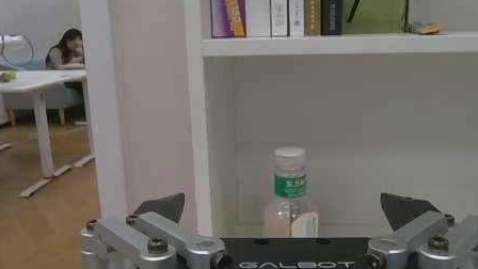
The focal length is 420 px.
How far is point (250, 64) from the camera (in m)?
0.71
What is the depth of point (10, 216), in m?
2.52
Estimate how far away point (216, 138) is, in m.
0.55
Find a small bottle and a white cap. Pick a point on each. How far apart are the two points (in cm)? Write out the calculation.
Small bottle: at (292, 217), depth ≈ 51.8 cm
White cap: at (289, 158), depth ≈ 51.7 cm
Difference in the image plane ≈ 7.3 cm
Depth difference = 51.8 − 51.7 = 0.1 cm
Distance = √(difference in the image plane² + depth difference²) = √(7.3² + 0.1²) = 7.3 cm
